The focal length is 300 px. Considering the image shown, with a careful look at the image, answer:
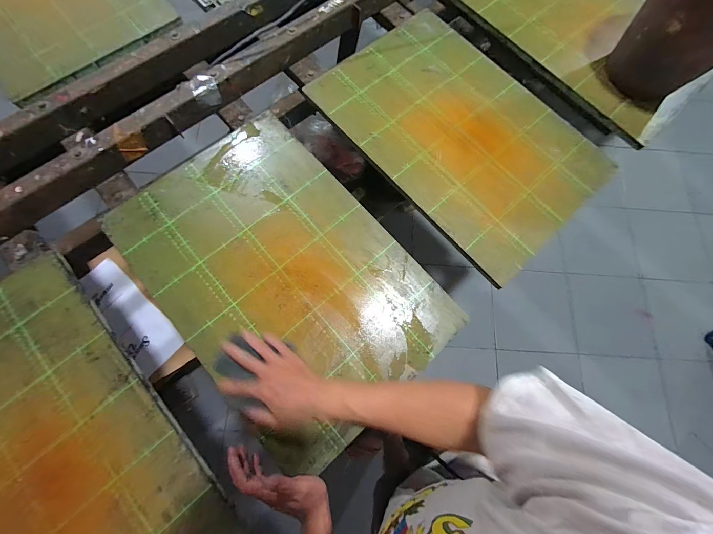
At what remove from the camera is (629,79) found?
67.4 cm

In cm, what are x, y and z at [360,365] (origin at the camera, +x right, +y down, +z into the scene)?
(0.7, 16.9, 52.1)

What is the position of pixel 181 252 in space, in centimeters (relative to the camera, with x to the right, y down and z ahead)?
(-32.0, -2.7, 55.6)

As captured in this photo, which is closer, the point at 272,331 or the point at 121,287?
the point at 272,331

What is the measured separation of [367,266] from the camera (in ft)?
1.86

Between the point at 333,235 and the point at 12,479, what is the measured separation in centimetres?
60.3

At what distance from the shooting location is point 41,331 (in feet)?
1.64

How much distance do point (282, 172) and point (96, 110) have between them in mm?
409

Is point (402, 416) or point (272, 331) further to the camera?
point (272, 331)

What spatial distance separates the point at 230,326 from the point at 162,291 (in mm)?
143

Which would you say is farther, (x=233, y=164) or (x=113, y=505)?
(x=233, y=164)

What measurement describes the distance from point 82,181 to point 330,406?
617mm

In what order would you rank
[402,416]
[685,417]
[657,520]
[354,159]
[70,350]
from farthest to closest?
1. [685,417]
2. [354,159]
3. [70,350]
4. [402,416]
5. [657,520]

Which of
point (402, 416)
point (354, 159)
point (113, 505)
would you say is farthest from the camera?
point (354, 159)

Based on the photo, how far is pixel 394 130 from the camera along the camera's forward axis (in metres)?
0.66

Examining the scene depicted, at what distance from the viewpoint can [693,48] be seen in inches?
22.48

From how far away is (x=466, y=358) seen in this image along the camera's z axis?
4.972 ft

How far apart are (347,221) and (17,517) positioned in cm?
66.5

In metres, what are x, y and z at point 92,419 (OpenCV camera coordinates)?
(-0.408, 0.236, 0.471)

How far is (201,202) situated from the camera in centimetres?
58.1

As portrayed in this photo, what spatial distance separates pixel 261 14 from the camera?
0.70 meters

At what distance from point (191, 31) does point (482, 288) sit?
1.43m

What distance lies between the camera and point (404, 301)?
0.55 m
